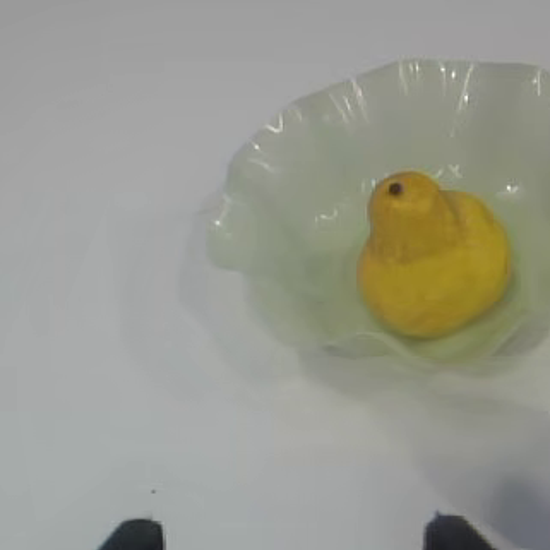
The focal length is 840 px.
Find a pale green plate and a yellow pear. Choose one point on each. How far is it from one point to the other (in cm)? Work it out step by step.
Pale green plate: pixel (511, 134), depth ≈ 47.1 cm
Yellow pear: pixel (436, 256), depth ≈ 38.6 cm
Difference in the image plane ≈ 9.7 cm
Depth difference = 47.1 − 38.6 = 8.5 cm
Total distance = √(difference in the image plane² + depth difference²) = √(9.7² + 8.5²) = 12.9 cm
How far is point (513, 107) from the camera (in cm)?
46.7
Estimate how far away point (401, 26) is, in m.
0.61
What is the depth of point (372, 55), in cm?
59.4
